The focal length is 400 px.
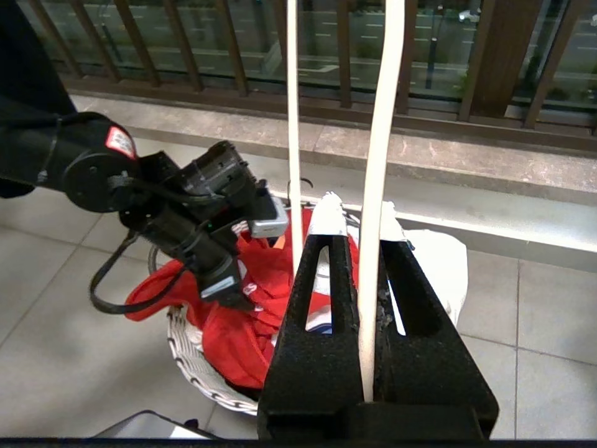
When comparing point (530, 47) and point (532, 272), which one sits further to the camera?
point (532, 272)

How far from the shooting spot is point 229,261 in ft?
1.475

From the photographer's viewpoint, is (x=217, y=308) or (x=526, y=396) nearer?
(x=217, y=308)

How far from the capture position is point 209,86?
1011mm

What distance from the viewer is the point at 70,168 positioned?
299mm

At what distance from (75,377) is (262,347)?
0.631 meters

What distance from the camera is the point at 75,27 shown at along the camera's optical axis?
1.045 meters

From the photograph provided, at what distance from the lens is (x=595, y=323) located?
809 mm

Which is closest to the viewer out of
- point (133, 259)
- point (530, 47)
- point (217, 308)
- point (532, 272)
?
point (217, 308)

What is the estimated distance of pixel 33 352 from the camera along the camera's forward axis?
1.009 metres

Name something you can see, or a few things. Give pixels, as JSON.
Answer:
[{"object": "hanger", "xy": [378, 156]}]

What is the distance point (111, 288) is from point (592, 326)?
1.128m

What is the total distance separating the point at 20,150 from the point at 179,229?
14.3 cm

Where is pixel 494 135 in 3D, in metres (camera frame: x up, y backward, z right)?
(0.180, -0.804, 0.397)

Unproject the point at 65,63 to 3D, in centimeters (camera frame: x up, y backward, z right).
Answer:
(43.2, -112.3, -62.7)

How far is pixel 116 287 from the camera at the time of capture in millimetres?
1075

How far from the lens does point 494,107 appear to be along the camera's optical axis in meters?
0.805

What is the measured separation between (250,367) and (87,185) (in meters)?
0.350
